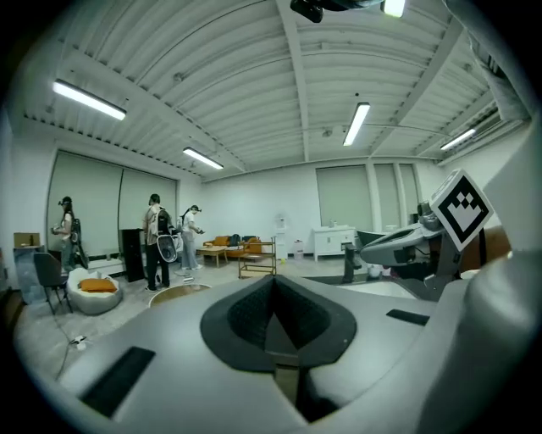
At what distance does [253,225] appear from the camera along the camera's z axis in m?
3.887

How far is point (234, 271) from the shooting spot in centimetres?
262.6

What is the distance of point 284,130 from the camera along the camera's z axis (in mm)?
2331

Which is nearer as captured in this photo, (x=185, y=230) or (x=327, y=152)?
(x=185, y=230)

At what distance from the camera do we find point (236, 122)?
1.983 m

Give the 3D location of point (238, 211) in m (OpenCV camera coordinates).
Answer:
(-1.071, -0.074, 4.043)

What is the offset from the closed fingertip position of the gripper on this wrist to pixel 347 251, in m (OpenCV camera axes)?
(0.355, 0.127, 0.439)

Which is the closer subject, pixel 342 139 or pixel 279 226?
pixel 342 139

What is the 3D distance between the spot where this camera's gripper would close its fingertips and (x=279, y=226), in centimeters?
351.9

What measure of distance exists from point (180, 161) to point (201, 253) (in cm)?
263.9

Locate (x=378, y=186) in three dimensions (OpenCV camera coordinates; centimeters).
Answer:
(308.2, -77.9, 304.8)

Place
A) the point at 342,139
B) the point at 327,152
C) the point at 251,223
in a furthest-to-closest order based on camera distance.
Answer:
the point at 251,223
the point at 327,152
the point at 342,139

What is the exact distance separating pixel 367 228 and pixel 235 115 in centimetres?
413.4

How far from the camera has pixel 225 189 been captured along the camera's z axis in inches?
165.56

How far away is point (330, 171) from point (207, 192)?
423.2cm

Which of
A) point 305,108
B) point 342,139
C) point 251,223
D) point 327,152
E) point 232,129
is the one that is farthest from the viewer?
point 251,223

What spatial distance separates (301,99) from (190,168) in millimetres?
3780

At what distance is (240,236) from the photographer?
3.962 meters

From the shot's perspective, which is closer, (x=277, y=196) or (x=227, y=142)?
(x=227, y=142)

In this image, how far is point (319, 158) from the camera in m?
3.271

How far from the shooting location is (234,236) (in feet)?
12.830

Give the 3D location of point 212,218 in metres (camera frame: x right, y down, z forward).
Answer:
(-2.065, 0.159, 4.274)

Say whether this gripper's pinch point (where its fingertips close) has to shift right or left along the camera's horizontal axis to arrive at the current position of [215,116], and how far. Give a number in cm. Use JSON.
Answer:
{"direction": "left", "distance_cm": 95.8}

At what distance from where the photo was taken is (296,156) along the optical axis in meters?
3.461

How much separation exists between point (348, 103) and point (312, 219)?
9.118 ft

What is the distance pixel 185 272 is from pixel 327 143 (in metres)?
4.572

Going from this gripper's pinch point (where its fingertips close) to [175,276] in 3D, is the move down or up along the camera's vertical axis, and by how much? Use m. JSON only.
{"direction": "down", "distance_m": 1.286}
